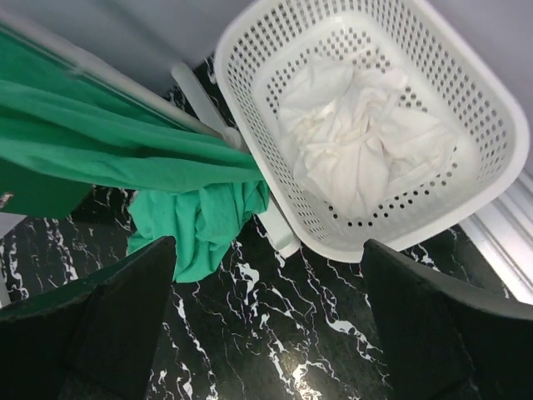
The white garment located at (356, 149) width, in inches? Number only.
6.3
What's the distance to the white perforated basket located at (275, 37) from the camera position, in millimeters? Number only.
464
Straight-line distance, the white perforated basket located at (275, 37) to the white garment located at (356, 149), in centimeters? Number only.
21.5
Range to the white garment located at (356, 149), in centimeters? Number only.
38.1
